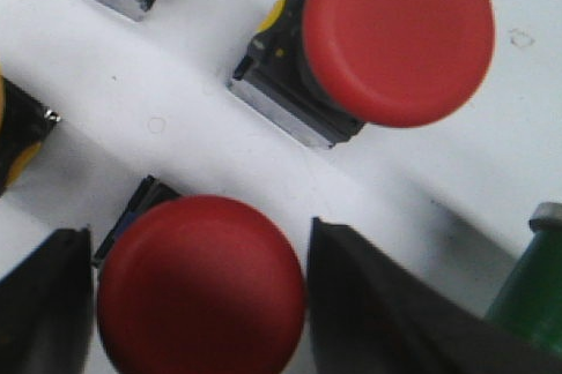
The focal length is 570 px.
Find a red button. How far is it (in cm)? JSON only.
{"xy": [200, 300], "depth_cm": 10.1}
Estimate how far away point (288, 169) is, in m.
0.18
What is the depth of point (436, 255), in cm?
18.6
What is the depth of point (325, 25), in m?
0.11
